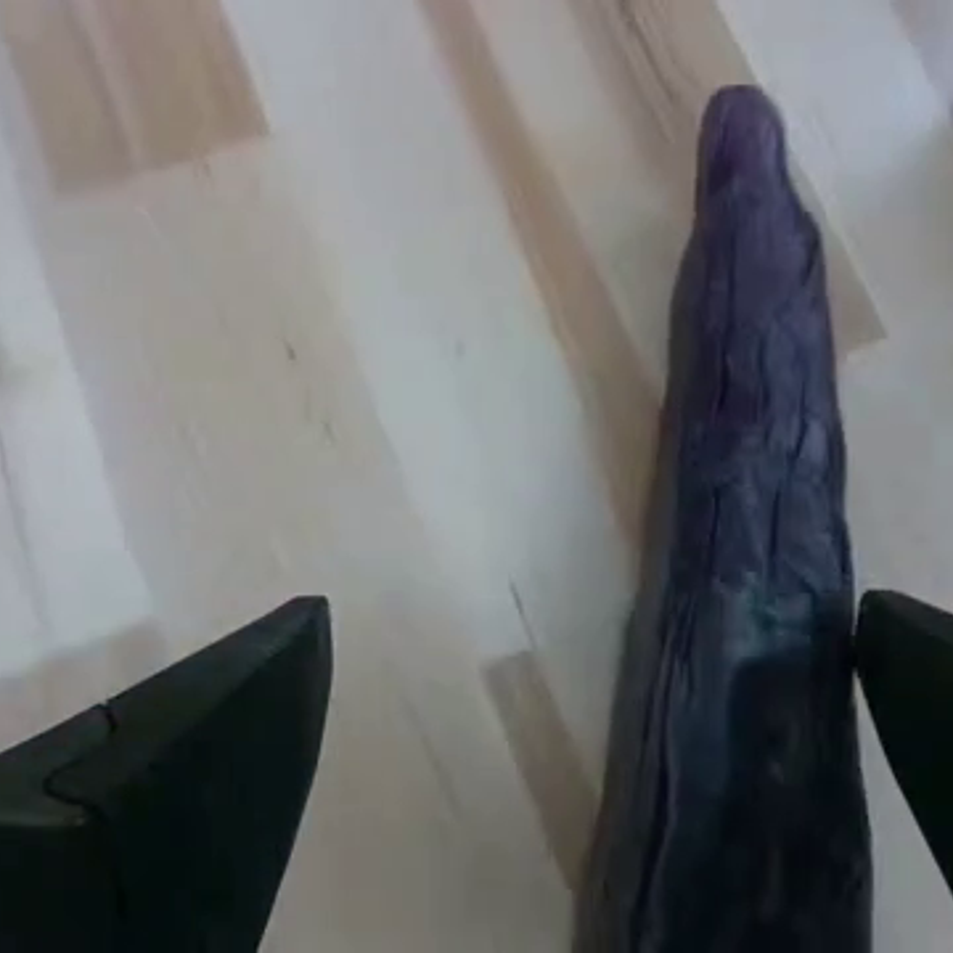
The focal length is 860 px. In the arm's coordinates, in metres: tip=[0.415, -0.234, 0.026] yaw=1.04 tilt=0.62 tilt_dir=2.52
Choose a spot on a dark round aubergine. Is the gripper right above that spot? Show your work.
Dark round aubergine: pixel (729, 869)
Where the gripper would land: (570, 651)
Error right in the picture ≈ 0.014 m
Error up in the picture ≈ -0.028 m
Picture right, in the arm's axes = (cos(yaw), sin(yaw)) = (cos(1.04), sin(1.04)) = (0.506, 0.862)
Picture up, in the arm's axes = (-sin(yaw), cos(yaw)) = (-0.862, 0.506)
Move = error right × picture right + error up × picture up = 0.014 × (0.506, 0.862) + (-0.028) × (-0.862, 0.506) = (0.031, -0.002) m
Goal = tip + move = (0.415, -0.234) + (0.031, -0.002) = (0.446, -0.236) m
Distance to move = √(0.031² + (-0.002)²) = 0.031 m
Lined up (within 0.02 m)? 0.031 ≥ 0.02, so no
